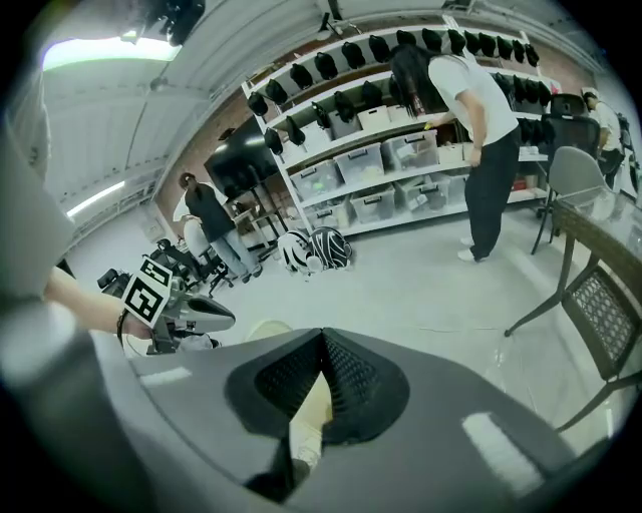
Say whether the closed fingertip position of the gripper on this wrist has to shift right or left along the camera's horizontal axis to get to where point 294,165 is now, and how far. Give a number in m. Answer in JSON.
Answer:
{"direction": "left", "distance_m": 0.264}

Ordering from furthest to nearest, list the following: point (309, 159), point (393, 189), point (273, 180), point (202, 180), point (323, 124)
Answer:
1. point (202, 180)
2. point (273, 180)
3. point (309, 159)
4. point (393, 189)
5. point (323, 124)

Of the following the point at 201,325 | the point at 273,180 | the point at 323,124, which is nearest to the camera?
the point at 201,325

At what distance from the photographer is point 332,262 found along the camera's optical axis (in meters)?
1.350

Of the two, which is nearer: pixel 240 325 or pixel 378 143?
pixel 378 143

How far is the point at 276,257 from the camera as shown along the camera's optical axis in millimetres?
2140

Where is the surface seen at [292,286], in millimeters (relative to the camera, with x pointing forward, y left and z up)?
(1434, 291, -295)

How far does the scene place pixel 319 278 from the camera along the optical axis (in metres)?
1.375

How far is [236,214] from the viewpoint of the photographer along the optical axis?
2426 mm

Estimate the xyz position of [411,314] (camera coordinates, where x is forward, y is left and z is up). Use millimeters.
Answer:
(762, -507, -334)

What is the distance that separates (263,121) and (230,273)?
2007 millimetres

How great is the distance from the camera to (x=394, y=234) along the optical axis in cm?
146.0

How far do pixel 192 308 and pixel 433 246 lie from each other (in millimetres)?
1466

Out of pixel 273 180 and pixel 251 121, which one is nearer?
pixel 251 121

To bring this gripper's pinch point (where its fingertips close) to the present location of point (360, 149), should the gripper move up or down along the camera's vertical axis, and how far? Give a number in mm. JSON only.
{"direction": "up", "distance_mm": 931}

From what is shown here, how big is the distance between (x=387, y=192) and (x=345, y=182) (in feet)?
1.473

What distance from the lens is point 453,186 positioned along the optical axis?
1014mm

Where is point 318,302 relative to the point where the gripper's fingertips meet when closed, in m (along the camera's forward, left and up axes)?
(1.032, 0.024, -0.306)

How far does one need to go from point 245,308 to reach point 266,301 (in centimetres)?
27.2

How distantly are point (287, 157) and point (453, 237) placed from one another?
5.440 ft

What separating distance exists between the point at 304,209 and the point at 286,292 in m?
0.858

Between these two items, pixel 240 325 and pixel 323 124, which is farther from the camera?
pixel 240 325

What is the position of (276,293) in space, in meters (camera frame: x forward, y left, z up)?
(1.441, 0.456, -0.371)

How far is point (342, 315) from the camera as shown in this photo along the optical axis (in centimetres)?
95.6

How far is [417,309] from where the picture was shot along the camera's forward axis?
2.518 feet

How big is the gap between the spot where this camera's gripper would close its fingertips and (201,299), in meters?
0.283

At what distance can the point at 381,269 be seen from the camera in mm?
1159
